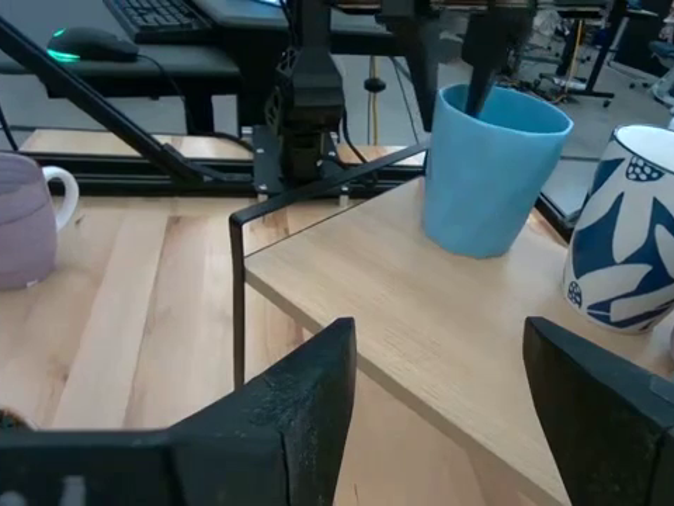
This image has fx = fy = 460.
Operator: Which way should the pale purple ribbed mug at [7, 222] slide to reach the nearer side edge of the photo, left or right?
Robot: left
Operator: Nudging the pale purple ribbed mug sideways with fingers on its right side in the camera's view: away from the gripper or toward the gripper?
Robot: away from the gripper
